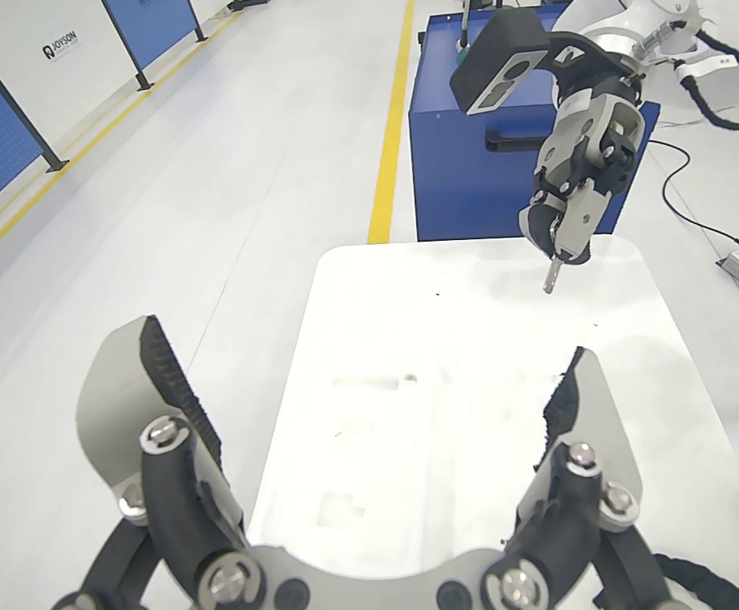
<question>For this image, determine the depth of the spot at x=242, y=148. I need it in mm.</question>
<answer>Its depth is about 2523 mm.</answer>
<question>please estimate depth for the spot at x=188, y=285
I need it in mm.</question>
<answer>I'd estimate 1719 mm.</answer>
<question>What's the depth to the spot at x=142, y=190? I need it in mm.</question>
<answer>Around 2365 mm.</answer>
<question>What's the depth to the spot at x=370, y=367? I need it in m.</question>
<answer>About 0.558 m.</answer>
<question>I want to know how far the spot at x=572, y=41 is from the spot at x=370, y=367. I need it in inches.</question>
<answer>It comes to 16.8 in.</answer>
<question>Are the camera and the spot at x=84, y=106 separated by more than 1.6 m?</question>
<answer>yes</answer>
